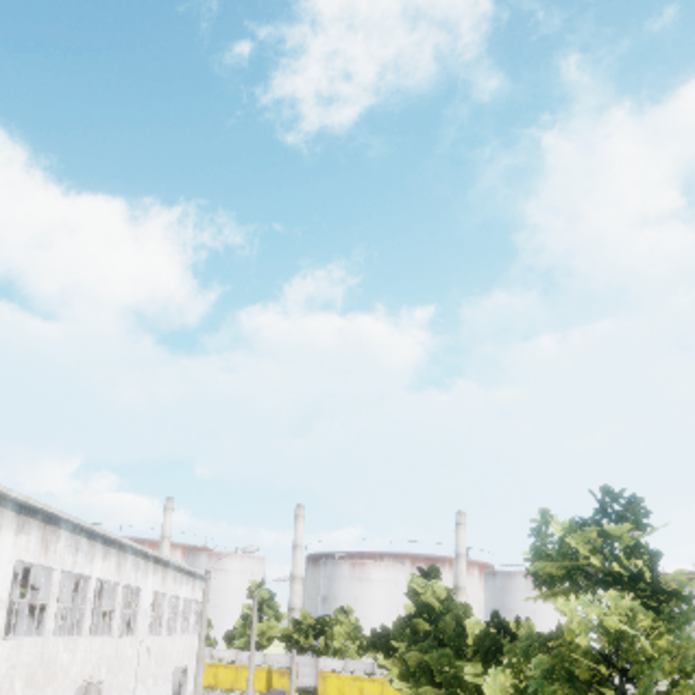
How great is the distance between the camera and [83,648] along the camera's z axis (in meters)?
27.0

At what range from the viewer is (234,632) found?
2908 inches

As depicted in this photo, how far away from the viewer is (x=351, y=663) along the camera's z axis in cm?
7098

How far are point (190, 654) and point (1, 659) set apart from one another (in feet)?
99.6

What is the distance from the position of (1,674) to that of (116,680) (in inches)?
501

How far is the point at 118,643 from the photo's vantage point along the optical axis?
31.6 meters

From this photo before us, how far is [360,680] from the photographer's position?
63740 millimetres

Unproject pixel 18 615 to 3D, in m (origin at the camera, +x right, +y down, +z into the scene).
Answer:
(-28.27, 23.16, 53.57)

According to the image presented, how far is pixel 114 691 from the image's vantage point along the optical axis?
30826 mm

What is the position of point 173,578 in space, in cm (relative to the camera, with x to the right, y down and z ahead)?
(-1135, 1514, 4247)

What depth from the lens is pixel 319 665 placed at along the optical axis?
7079 centimetres

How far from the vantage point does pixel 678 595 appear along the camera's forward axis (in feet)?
47.8

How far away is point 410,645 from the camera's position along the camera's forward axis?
3132cm

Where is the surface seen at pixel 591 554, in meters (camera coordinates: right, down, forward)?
(5.35, 4.83, 16.53)

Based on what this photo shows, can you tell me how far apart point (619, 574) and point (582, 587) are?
1.55 metres
